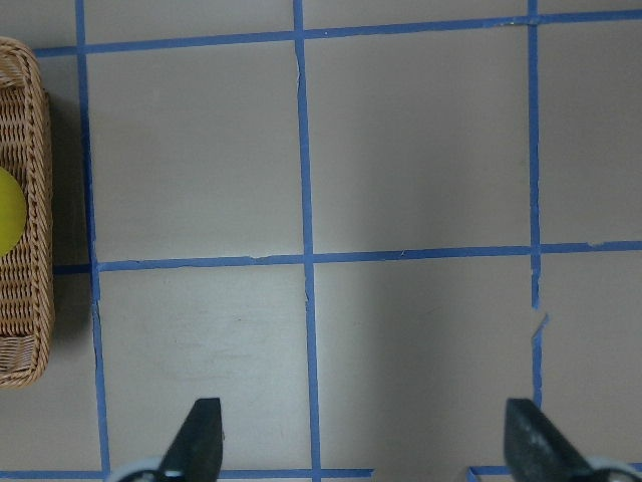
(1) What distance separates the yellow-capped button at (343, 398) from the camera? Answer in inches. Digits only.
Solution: Not visible
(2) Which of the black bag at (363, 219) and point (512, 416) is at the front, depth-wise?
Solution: No black bag in this image
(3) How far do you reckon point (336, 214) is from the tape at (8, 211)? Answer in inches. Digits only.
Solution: 13.4
